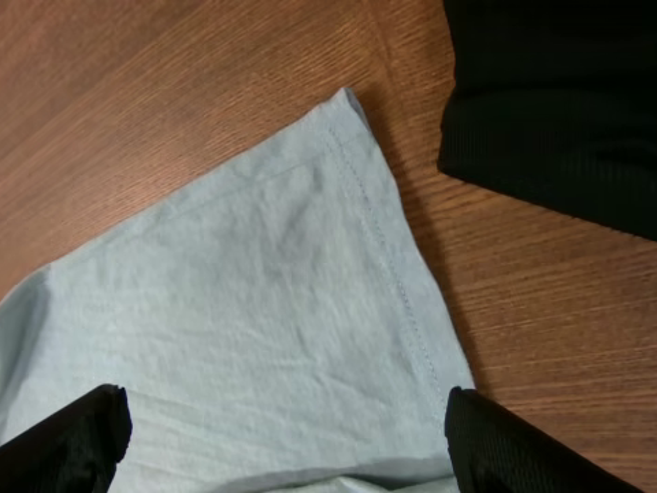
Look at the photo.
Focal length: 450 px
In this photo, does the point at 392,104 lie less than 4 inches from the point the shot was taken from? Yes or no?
No
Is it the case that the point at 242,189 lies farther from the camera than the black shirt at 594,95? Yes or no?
Yes
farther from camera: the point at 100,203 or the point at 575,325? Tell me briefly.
the point at 100,203
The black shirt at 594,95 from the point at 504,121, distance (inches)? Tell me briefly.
Around 1.1 inches.
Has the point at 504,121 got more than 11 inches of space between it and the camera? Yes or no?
No
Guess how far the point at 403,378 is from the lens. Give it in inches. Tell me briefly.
Somewhere near 7.8 inches.
